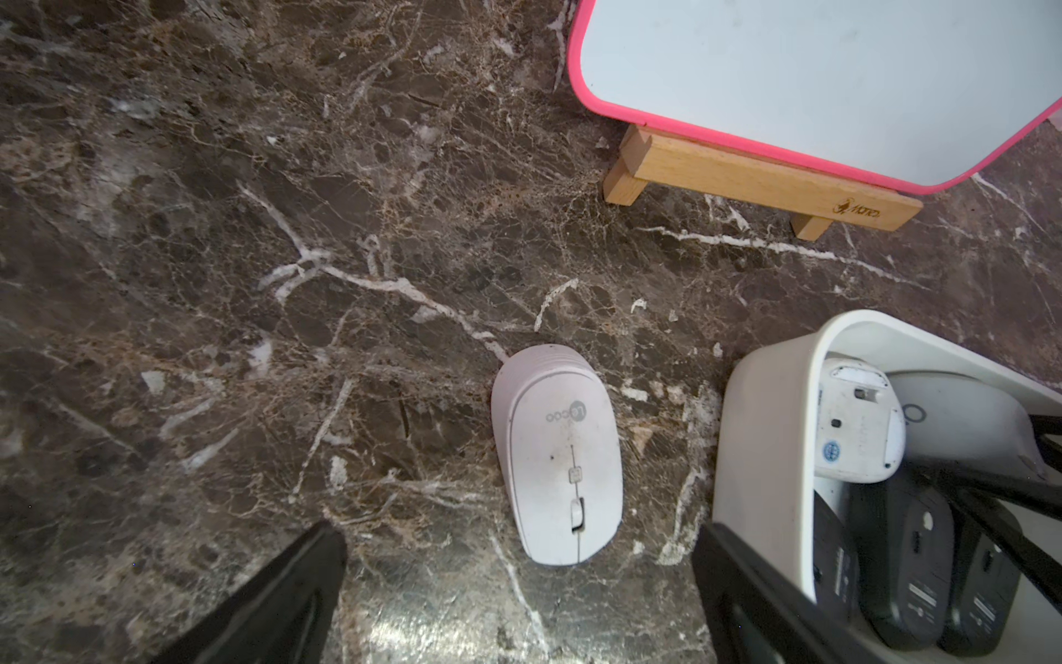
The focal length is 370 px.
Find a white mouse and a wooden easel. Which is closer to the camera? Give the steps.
White mouse: at (551, 406), depth ≈ 16.9 cm
Wooden easel: at (824, 199), depth ≈ 20.8 cm
Depths: 16.9 < 20.8
Closer to the camera: white mouse
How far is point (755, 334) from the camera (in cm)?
24.6
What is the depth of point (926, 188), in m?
0.235
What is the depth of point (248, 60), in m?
0.187
